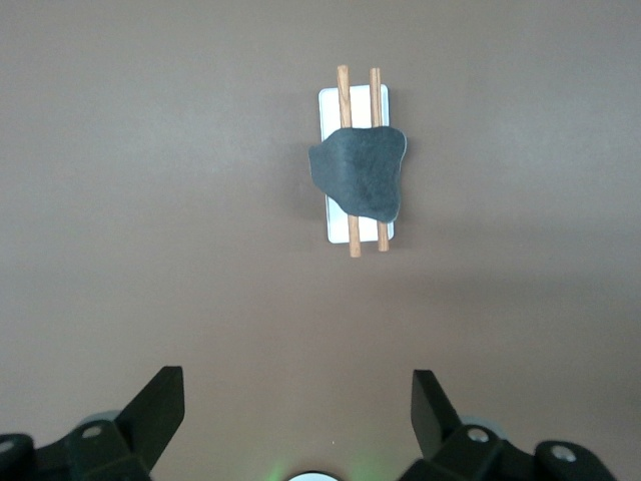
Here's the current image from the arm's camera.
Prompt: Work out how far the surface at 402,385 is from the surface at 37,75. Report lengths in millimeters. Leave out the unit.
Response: 795

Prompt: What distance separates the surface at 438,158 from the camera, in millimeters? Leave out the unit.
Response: 614

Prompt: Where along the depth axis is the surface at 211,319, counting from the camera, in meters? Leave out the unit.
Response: 0.677

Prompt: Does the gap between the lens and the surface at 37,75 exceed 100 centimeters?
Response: Nope.

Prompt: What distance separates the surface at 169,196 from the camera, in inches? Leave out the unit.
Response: 25.4

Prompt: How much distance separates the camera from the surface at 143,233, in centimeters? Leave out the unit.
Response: 65.7

